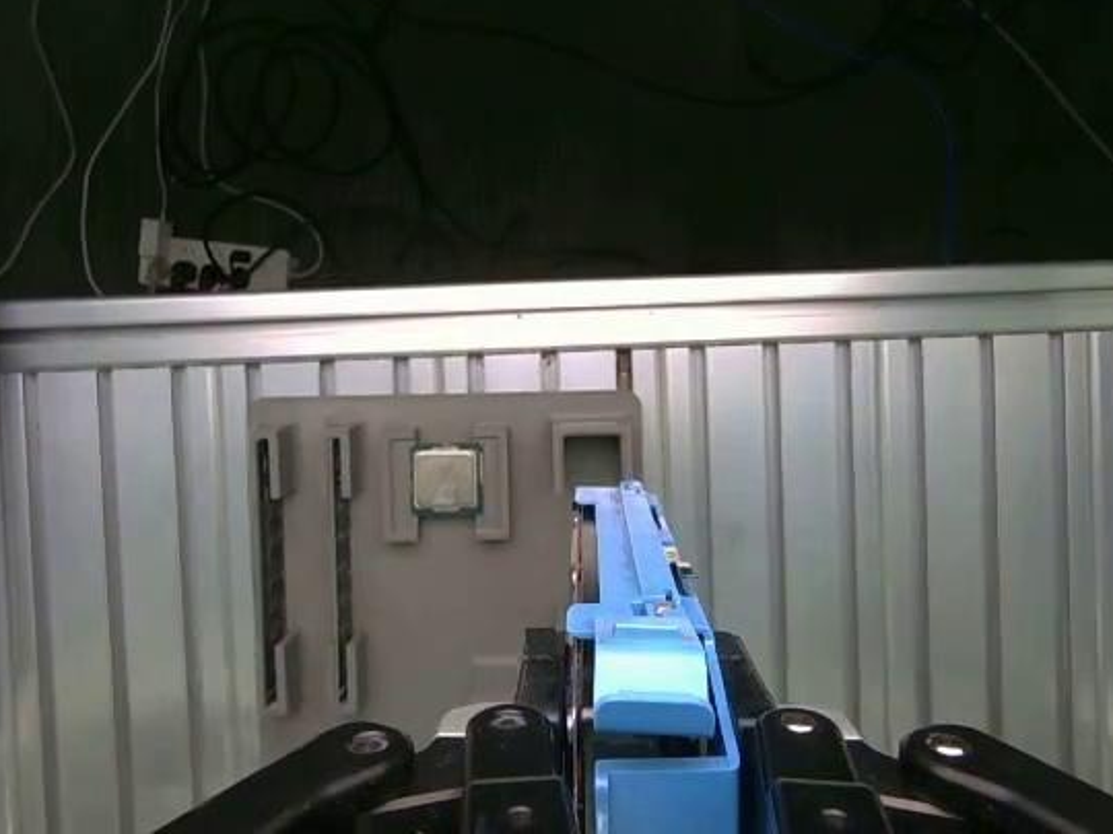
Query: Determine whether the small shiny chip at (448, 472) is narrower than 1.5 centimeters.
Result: No.
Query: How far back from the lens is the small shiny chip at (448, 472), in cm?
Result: Looks like 41.8 centimeters.
